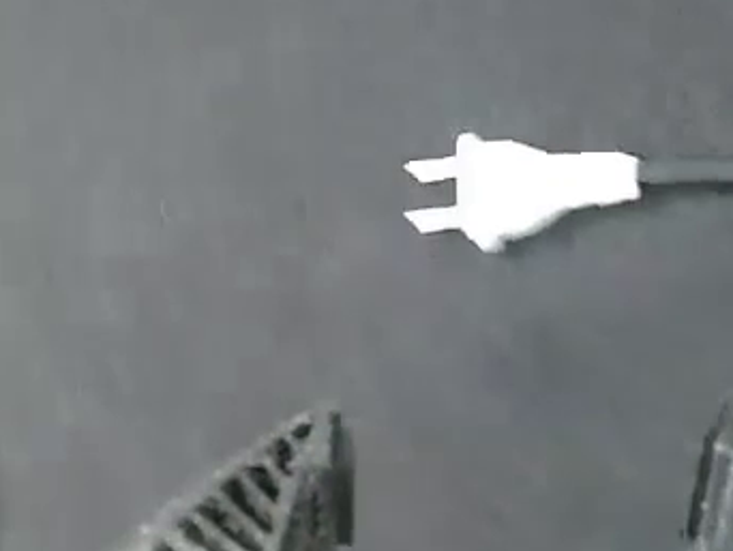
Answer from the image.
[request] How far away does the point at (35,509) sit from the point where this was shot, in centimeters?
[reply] Measured from the camera, the point at (35,509) is 29.1 cm away.
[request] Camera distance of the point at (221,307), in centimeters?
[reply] The point at (221,307) sits 27.5 cm from the camera.
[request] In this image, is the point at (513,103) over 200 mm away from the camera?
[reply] Yes.
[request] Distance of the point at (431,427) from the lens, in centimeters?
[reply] From the lens, the point at (431,427) is about 23.3 cm away.
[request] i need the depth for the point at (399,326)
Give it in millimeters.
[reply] The point at (399,326) lies at roughly 245 mm from the camera.
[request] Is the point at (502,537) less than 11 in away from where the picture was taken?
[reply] Yes.
